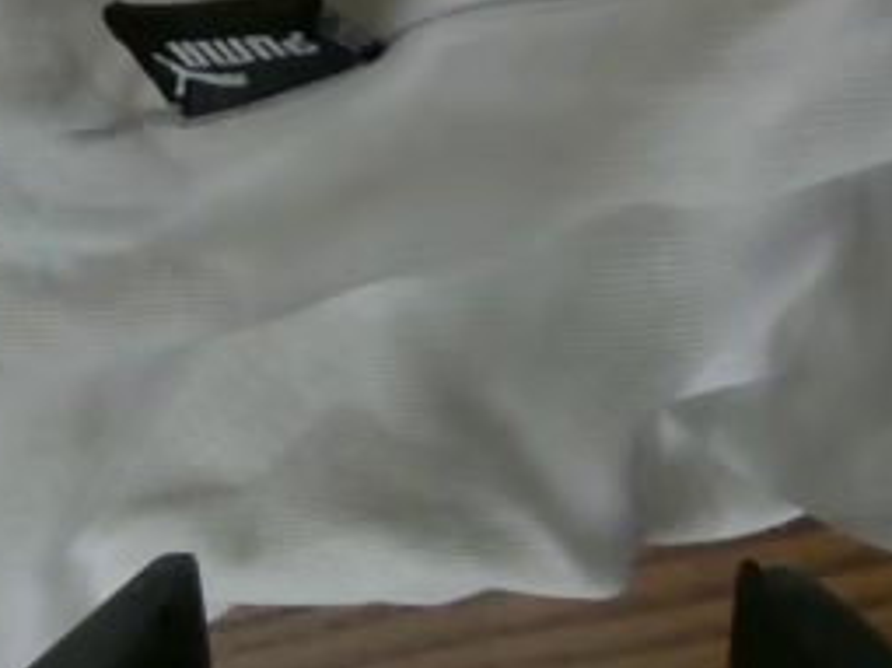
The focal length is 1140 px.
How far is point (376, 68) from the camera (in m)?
0.104
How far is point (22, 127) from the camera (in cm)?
11.0
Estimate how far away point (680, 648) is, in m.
0.150
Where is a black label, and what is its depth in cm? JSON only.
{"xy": [232, 50], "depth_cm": 10.0}
